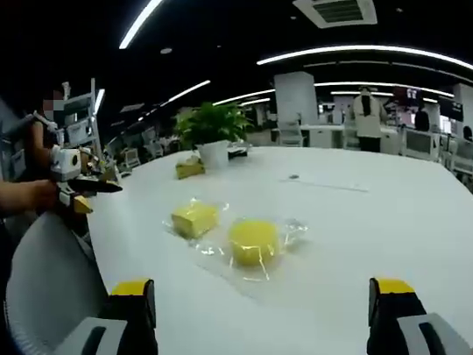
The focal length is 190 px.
[request] To shrink the gap between the squarish yellow silicone block at <194, 220> and the white strip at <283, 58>, which way in the picture should the squarish yellow silicone block at <194, 220> be slid, right or left?
(1) left
(2) right
[reply] 2
[request] If pixel size alone were used to judge real size, would that method overestimate or underestimate the squarish yellow silicone block at <194, 220> relative to the white strip?
(1) overestimate
(2) underestimate
[reply] 1
[request] For a loop over y counting down from height-1 in top-left-origin pixel coordinates, which is reached first, the rounder yellow silicone block at <254, 238> or the white strip?
(1) the white strip
(2) the rounder yellow silicone block
[reply] 2
[request] Suppose the squarish yellow silicone block at <194, 220> stays put and the white strip gets nudged away from it. Seen from the camera, does the white strip slide left or right?
(1) left
(2) right
[reply] 2
[request] If this photo were turned upside down, which would then appear lower in it: the white strip or the squarish yellow silicone block at <194, 220>?
(1) the squarish yellow silicone block
(2) the white strip
[reply] 2
